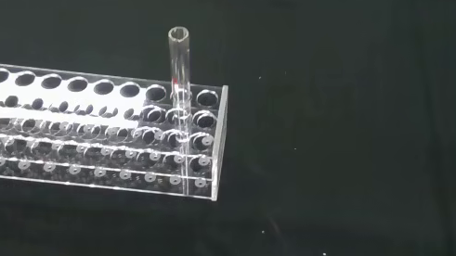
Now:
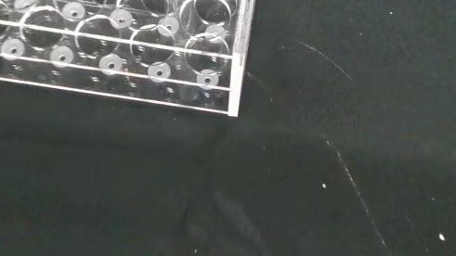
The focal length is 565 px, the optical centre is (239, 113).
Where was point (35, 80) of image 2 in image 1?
[111, 185]
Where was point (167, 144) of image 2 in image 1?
[180, 214]
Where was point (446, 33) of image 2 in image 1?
[324, 157]
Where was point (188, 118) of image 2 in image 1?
[191, 201]
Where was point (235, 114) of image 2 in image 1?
[215, 199]
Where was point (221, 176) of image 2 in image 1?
[209, 229]
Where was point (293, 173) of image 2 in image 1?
[246, 227]
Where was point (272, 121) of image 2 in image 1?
[235, 201]
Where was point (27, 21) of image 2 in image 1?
[108, 157]
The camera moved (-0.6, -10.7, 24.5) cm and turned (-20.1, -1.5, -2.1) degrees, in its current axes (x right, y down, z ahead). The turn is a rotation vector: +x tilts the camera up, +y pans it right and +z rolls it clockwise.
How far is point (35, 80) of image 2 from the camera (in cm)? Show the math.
Match in image 1: (111, 185)
Lens distortion: small
Corrected for the turn = (111, 185) rotated by (20.1, 1.5, 2.1) degrees = (125, -20)
Shift in y = -20 - 80 = -100 px
Pixels from centre = -20 - 113 = -133 px
Depth = (focal length * move down - pixels from centre * move ahead) / shift = (565 * (-10.7) - (-133) * 24.5) / (-100) = (-6045.5 - (-3258.5)) / (-100) = -2787 / (-100) = 27.9 cm
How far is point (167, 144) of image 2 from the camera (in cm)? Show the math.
Match in image 1: (180, 214)
Lens distortion: small
Corrected for the turn = (180, 214) rotated by (20.1, 1.5, 2.1) degrees = (195, 12)
Shift in y = 12 - 144 = -132 px
Pixels from centre = 12 - 113 = -101 px
Depth = (focal length * move down - pixels from centre * move ahead) / shift = (565 * (-10.7) - (-101) * 24.5) / (-132) = (-6045.5 - (-2474.5)) / (-132) = -3571 / (-132) = 27.1 cm
